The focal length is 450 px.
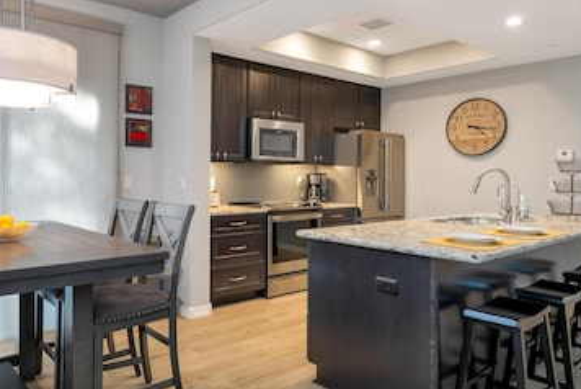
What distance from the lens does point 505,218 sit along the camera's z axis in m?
3.33

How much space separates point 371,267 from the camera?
93.2 inches

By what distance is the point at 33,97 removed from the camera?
223 centimetres

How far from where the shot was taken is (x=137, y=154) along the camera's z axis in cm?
384

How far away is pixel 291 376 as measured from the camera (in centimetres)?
276

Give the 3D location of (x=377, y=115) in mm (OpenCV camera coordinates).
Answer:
(1100, -1051, 6087)

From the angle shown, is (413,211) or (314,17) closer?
(314,17)

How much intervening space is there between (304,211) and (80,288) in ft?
9.93

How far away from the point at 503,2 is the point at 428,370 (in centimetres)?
245

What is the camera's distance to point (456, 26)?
12.2 feet

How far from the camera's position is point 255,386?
2601 mm

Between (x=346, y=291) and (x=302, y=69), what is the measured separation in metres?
3.12

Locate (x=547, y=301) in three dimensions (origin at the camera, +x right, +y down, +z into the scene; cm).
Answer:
(125, 52, 245)

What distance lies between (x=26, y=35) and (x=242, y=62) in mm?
2754

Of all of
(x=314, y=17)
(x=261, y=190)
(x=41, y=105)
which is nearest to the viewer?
(x=41, y=105)

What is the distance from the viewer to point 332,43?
489 centimetres

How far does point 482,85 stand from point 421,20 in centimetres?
206

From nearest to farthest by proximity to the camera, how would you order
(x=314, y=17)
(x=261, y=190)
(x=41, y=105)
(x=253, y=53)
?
(x=41, y=105)
(x=314, y=17)
(x=253, y=53)
(x=261, y=190)

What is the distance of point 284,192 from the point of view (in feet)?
17.8

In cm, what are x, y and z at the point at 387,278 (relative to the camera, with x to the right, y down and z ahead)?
(45, 40, 230)

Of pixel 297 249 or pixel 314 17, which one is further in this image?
pixel 297 249

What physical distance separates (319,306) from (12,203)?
2.30 m

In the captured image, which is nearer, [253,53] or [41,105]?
[41,105]
